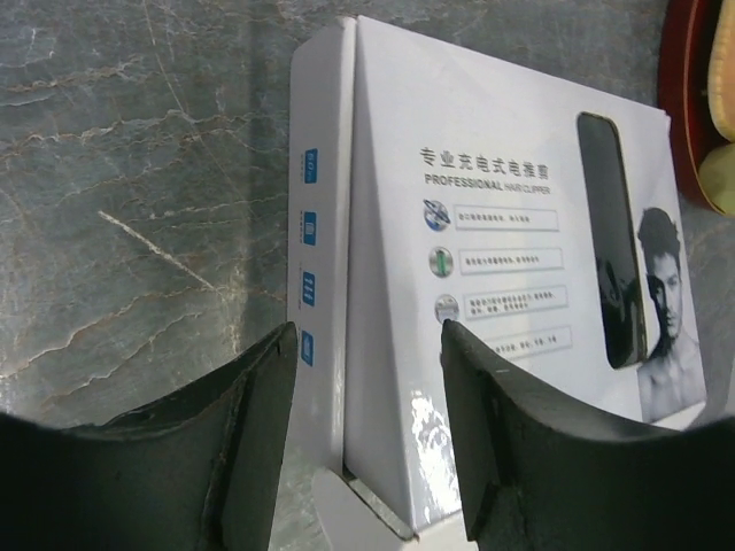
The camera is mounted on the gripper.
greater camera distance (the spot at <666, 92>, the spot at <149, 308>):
spot at <666, 92>
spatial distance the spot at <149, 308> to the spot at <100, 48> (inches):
4
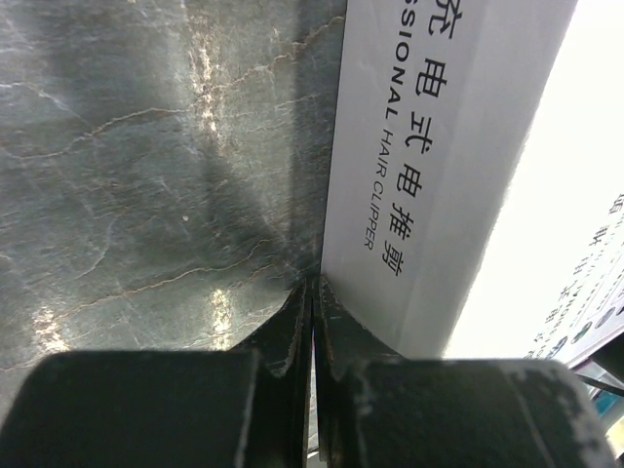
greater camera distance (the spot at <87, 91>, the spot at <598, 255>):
spot at <598, 255>
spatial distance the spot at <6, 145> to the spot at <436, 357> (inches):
5
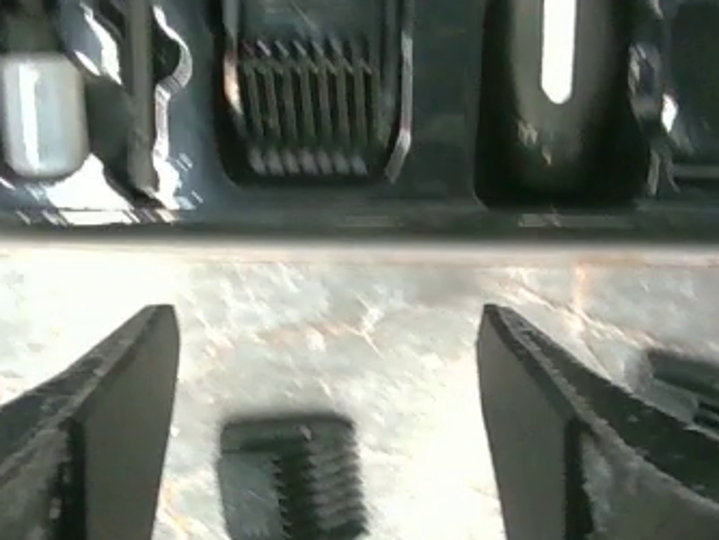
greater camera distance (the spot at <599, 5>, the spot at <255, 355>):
spot at <255, 355>
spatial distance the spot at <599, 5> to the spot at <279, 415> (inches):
7
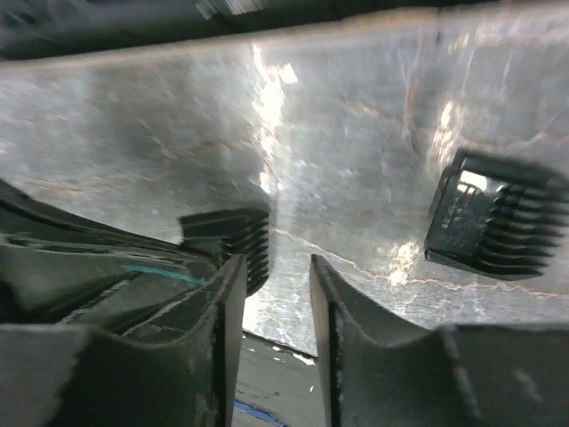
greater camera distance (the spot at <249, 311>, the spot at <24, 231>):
spot at <249, 311>
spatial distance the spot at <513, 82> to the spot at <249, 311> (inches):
7
